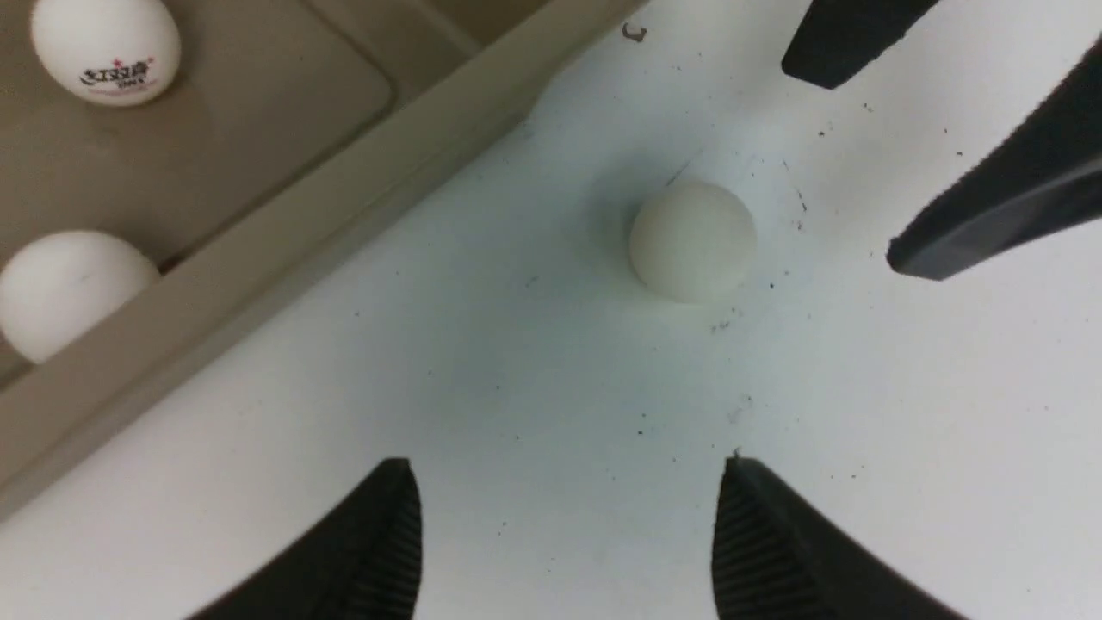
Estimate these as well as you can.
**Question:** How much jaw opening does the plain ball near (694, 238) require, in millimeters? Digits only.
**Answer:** 41

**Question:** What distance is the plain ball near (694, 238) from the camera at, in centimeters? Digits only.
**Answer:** 25.4

